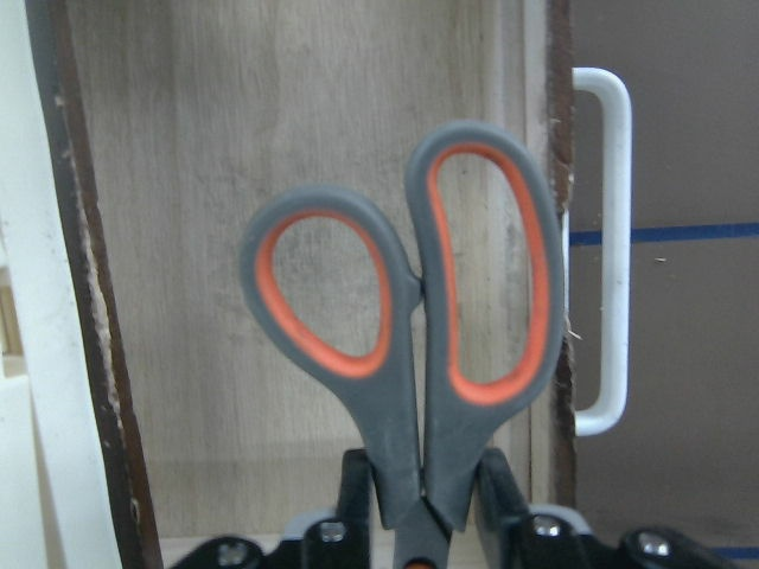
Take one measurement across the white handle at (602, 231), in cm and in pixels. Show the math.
Real size ~ 16.1 cm
Edge pixels: (602, 70), (604, 430)
Apparent size = sqrt((604 - 602)**2 + (430 - 70)**2) = 360 px
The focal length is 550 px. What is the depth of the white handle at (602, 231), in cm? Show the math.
Depth = focal length * real size / apparent size = 550 * 16.1 / 360 = 24.6 cm
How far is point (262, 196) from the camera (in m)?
0.27
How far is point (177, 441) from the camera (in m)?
0.29
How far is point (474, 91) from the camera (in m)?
0.27
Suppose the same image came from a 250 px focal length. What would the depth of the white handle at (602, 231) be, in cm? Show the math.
Depth = focal length * real size / apparent size = 250 * 16.1 / 360 = 11.2 cm
